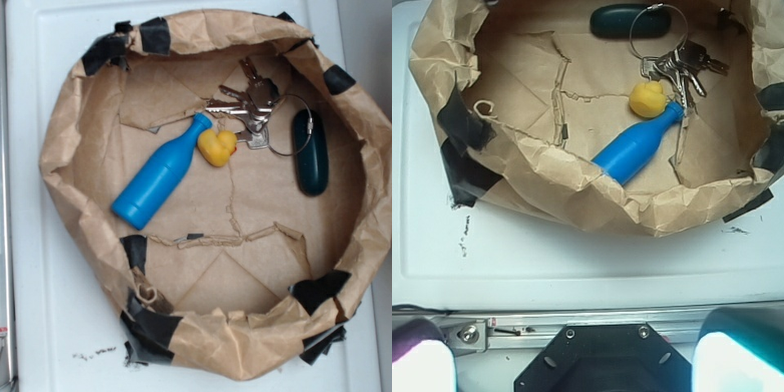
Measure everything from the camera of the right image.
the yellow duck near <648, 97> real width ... 3.3 cm
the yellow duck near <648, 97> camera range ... 27.8 cm
